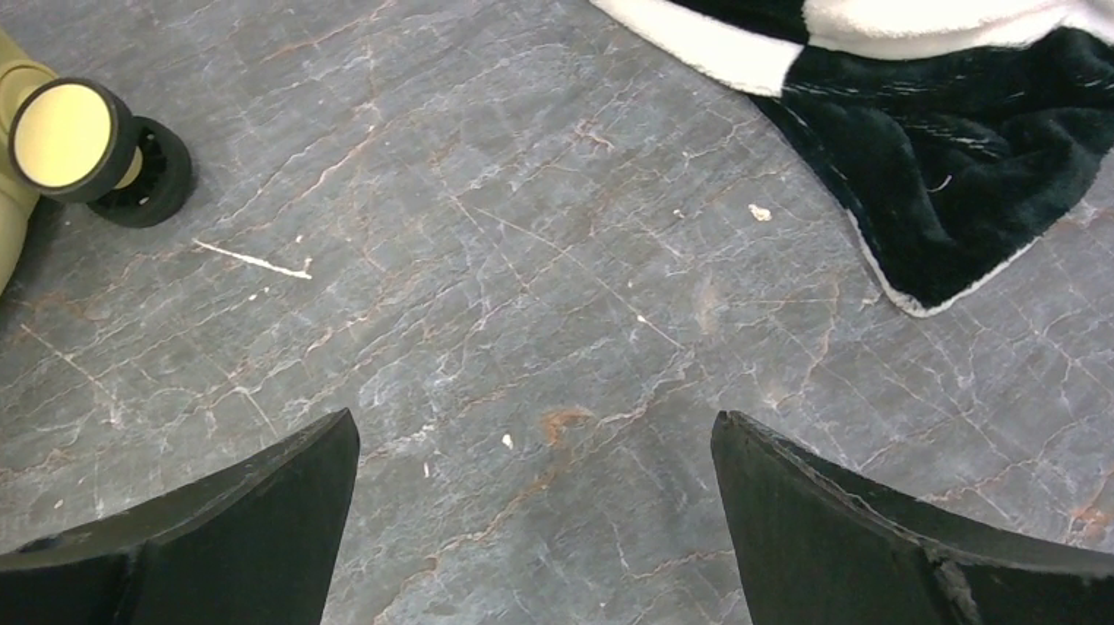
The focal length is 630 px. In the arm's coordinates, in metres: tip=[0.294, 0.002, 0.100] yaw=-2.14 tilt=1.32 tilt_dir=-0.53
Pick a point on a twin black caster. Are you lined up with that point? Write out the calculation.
Twin black caster: at (105, 161)
Spot straight below the gripper: (569, 501)
Gap right in the image: about -0.190 m
Gap up in the image: about 0.138 m
Image right, in the arm's axes = (cos(yaw), sin(yaw)) = (cos(-2.14), sin(-2.14)) = (-0.539, -0.842)
Image up, in the arm's axes = (-sin(yaw), cos(yaw)) = (0.842, -0.539)
Move = gap right * image right + gap up * image up = -0.190 * (-0.539, -0.842) + 0.138 * (0.842, -0.539) = (0.219, 0.086) m
Goal = tip + move = (0.294, 0.002) + (0.219, 0.086) = (0.513, 0.088) m
Length of the move = sqrt(0.219^2 + 0.086^2) = 0.235 m
Lined up (within 0.02 m)? 0.235 >= 0.02, so no
